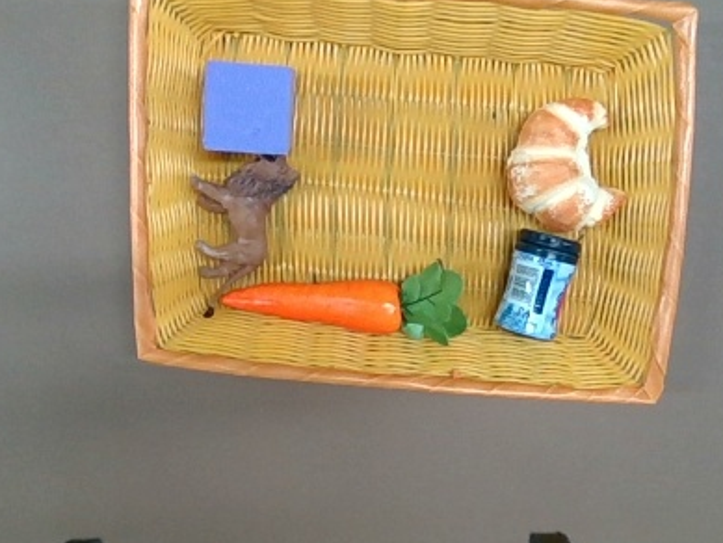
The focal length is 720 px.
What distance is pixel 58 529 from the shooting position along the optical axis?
0.61 metres

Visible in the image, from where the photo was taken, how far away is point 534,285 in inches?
21.02

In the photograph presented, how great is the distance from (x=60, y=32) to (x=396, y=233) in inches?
12.05

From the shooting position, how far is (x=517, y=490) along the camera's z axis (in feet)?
1.96

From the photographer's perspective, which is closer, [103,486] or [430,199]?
[430,199]

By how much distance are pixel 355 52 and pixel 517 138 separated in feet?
0.46

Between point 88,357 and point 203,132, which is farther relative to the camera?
point 88,357

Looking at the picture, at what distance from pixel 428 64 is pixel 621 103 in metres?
0.15

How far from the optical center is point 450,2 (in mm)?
493

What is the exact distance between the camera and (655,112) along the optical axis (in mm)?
521

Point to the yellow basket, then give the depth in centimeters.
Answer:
[671,207], 51.3 centimeters

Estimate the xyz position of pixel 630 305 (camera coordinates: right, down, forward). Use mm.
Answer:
(206, 26, 546)

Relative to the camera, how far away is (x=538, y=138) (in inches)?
20.63

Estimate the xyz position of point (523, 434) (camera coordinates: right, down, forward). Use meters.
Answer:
(0.134, 0.135, 0.592)

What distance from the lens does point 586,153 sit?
1.746ft

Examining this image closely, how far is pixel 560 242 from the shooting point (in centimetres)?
53.3

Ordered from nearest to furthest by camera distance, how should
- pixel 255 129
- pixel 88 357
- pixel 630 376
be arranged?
1. pixel 255 129
2. pixel 630 376
3. pixel 88 357

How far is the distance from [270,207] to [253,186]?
0.02 m
